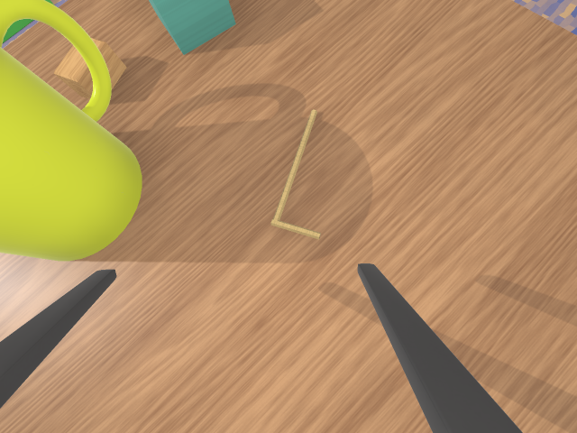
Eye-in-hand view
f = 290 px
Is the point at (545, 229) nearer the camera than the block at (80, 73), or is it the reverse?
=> The closer one is the point at (545, 229).
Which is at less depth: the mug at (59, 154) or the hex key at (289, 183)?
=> Looks like the mug.
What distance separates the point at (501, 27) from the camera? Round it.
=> Its depth is about 19 centimetres.
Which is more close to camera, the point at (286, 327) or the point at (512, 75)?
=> It's the point at (286, 327).
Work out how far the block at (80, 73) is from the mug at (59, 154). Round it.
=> Roughly 10 centimetres in a straight line.
